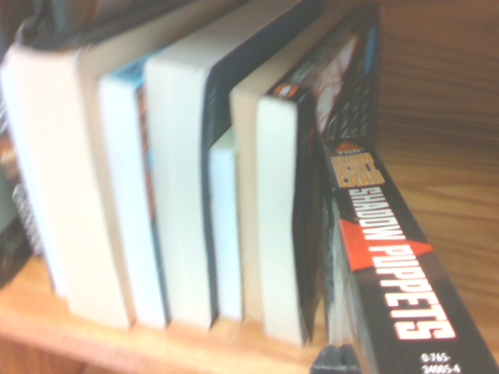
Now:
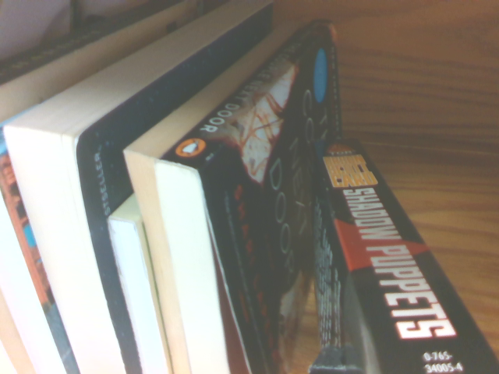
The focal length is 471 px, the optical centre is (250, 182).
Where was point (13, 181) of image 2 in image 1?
[144, 111]
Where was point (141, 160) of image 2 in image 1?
[246, 97]
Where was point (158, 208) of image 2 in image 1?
[255, 140]
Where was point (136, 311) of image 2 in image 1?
[221, 230]
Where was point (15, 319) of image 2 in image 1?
[121, 234]
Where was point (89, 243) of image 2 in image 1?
[196, 167]
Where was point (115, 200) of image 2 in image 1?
[216, 134]
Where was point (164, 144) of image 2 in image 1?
[263, 86]
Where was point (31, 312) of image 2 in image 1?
[136, 226]
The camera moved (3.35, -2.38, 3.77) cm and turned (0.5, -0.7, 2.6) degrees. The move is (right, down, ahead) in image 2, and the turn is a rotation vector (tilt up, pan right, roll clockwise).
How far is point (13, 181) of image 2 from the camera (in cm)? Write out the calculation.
In image 1: (144, 111)
Lens distortion: small
Corrected for the turn = (144, 111) rotated by (-0.5, 0.7, -2.6) degrees = (147, 120)
Shift in x = 147 - 13 = 134 px
Pixels from centre = 147 - 250 = -103 px
Depth = (focal length · move right - pixels from centre · move ahead) / shift = (471 · 3.35 - (-103) · 3.77) / 134 = (1577.85 - (-388.31)) / 134 = 1966.16 / 134 = 14.7 cm
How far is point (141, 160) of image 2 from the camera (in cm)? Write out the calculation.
In image 1: (246, 97)
Lens distortion: small
Corrected for the turn = (246, 97) rotated by (-0.5, 0.7, -2.6) degrees = (248, 101)
Shift in x = 248 - 141 = 107 px
Pixels from centre = 248 - 250 = -2 px
Depth = (focal length · move right - pixels from centre · move ahead) / shift = (471 · 3.35 - (-2) · 3.77) / 107 = (1577.85 - (-7.54)) / 107 = 1585.39 / 107 = 14.8 cm
